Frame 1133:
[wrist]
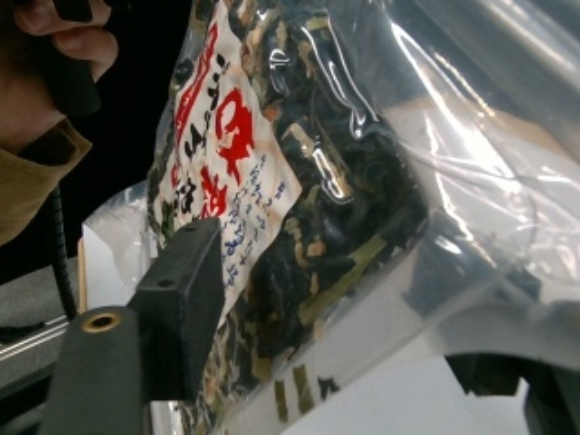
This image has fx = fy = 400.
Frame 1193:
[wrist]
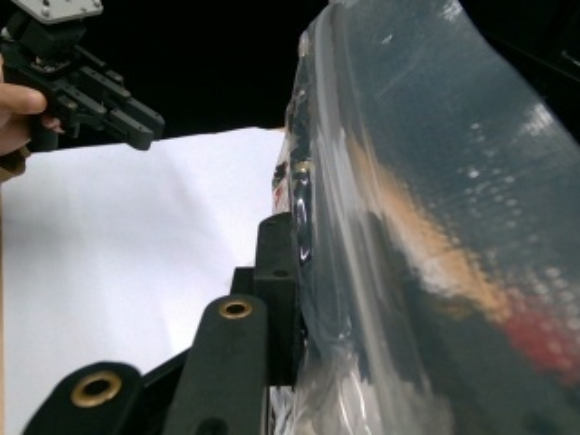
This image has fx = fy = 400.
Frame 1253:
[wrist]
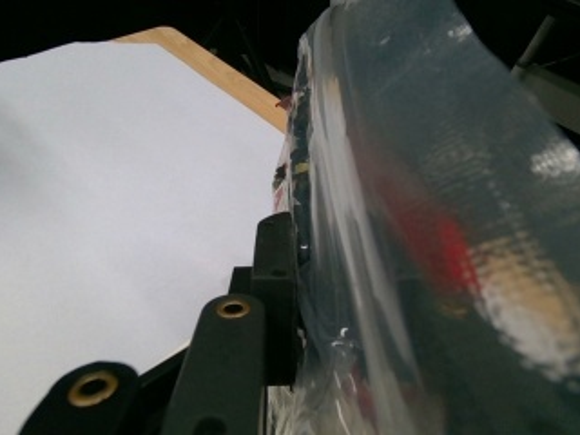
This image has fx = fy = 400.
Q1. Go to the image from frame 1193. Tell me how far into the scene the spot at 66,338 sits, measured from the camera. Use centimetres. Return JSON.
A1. {"result_cm": 38.6}

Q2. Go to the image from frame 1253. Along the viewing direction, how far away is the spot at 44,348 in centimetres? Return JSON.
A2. {"result_cm": 32.2}

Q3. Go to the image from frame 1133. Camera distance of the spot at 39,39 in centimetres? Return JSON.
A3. {"result_cm": 19.2}

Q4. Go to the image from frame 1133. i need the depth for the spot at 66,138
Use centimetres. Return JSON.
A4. {"result_cm": 25.1}

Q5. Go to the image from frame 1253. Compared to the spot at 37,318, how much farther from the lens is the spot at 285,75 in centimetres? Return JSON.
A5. {"result_cm": 151.3}

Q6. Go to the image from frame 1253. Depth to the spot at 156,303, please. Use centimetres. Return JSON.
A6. {"result_cm": 36.1}

